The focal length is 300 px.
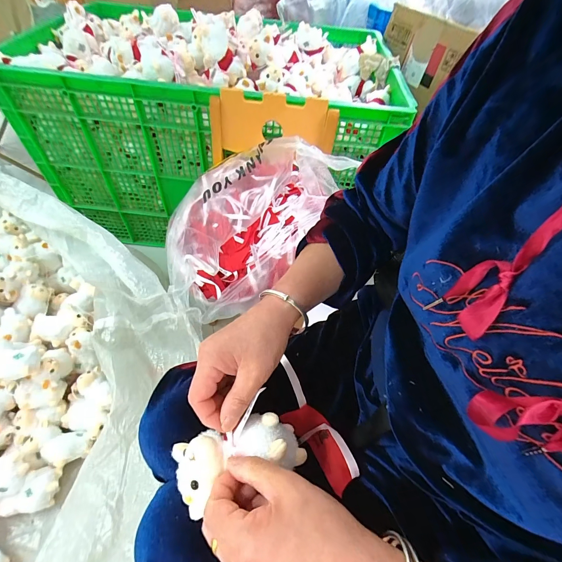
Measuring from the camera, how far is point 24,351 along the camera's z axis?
59.8 cm

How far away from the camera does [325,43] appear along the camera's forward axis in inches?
40.10

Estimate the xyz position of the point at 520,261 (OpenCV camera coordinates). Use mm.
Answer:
(155, -12, 196)

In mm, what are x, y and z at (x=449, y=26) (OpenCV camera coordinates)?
(460, -695, 833)

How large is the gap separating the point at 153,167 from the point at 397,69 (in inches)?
28.61

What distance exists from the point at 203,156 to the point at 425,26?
2.557 ft

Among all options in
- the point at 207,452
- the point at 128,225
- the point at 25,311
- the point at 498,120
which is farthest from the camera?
the point at 128,225

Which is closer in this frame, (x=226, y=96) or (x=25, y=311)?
(x=226, y=96)

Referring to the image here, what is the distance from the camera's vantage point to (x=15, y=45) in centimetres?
77.8

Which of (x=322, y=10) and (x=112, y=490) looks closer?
(x=112, y=490)

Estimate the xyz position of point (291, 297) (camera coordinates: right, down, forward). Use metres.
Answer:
(0.010, 0.018, 0.308)

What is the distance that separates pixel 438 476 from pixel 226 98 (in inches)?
28.63

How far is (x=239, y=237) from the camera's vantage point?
675 millimetres

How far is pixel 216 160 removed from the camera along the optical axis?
2.707 ft

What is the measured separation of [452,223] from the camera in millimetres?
247

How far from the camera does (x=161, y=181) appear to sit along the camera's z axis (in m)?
0.85

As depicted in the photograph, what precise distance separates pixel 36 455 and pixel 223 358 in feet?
2.15

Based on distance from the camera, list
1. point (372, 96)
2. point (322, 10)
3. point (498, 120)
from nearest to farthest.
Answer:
1. point (498, 120)
2. point (372, 96)
3. point (322, 10)

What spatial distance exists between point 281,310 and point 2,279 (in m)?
0.77

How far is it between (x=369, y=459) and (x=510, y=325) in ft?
0.79

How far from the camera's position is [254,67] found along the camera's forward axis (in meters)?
0.77

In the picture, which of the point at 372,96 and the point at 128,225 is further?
the point at 128,225

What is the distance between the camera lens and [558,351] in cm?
18.2
